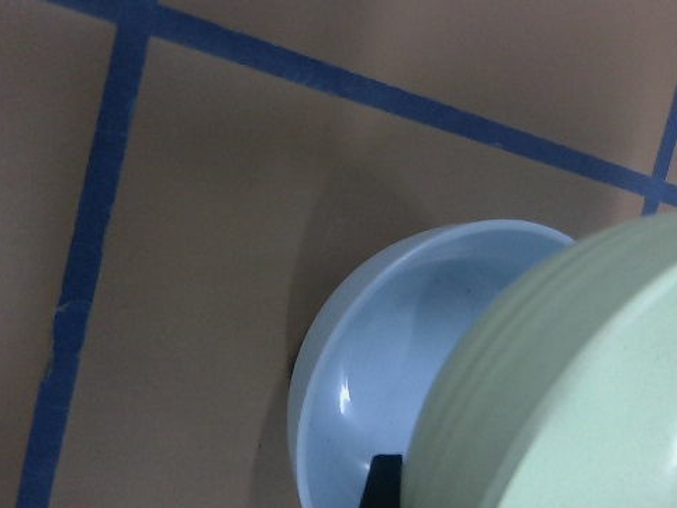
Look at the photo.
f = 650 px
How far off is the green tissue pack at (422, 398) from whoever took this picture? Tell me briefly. I can't tell, because I don't see any green tissue pack.
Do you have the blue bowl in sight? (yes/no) Yes
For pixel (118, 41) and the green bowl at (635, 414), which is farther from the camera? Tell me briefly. Pixel (118, 41) is farther.
